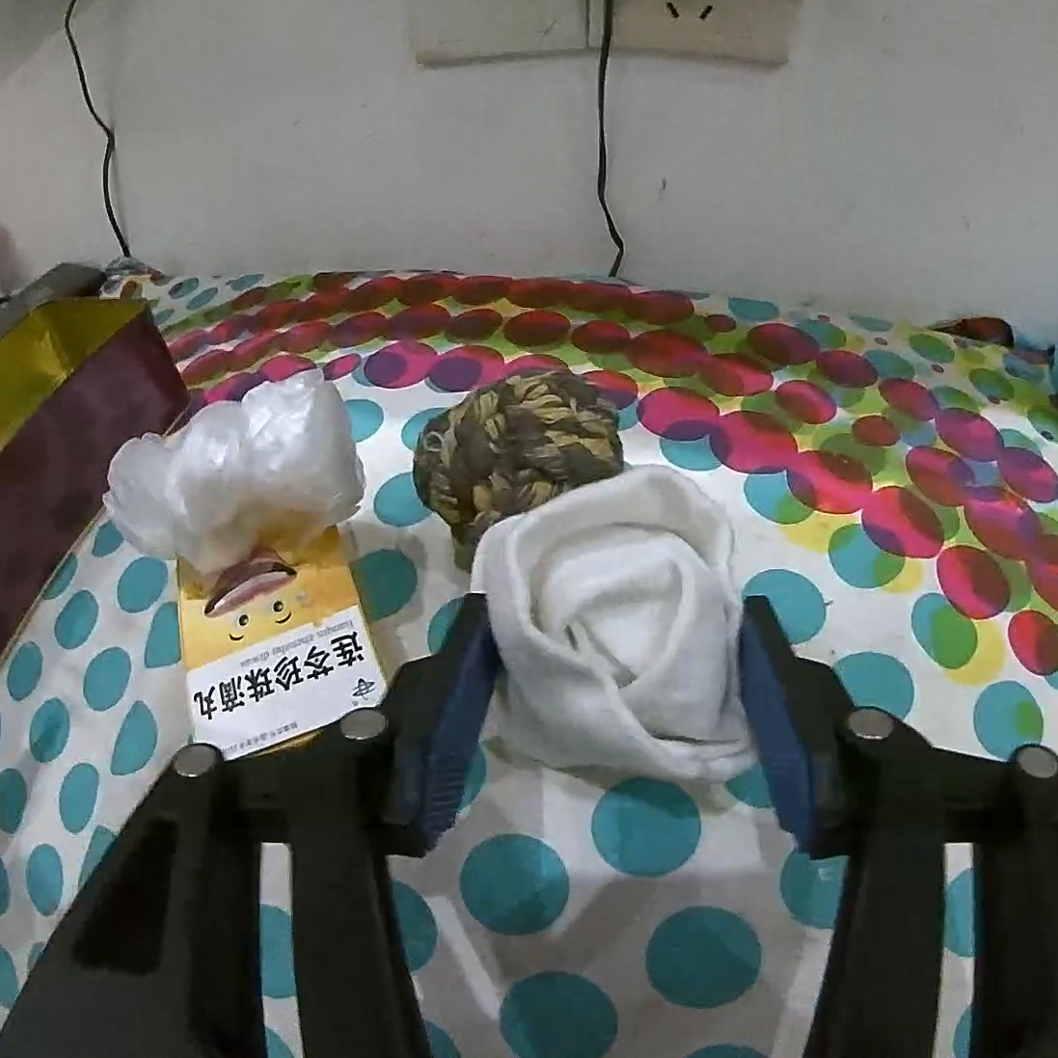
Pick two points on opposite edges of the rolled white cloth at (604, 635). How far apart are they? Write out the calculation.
Physical size: about 4.1 cm
Endpoints: (498, 649), (742, 618)
Size in pixels = sqrt((742 - 498)^2 + (649 - 618)^2) = 246 px
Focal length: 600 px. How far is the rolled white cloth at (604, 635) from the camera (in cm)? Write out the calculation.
Depth = focal length * physical size / size in pixels = 600 * 4.1 / 246 = 10.0 cm
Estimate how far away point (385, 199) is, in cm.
26.4
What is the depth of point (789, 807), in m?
0.072
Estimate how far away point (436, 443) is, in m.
0.137
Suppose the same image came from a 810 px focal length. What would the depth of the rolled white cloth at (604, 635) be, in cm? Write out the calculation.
Depth = focal length * physical size / size in pixels = 810 * 4.1 / 246 = 13.5 cm
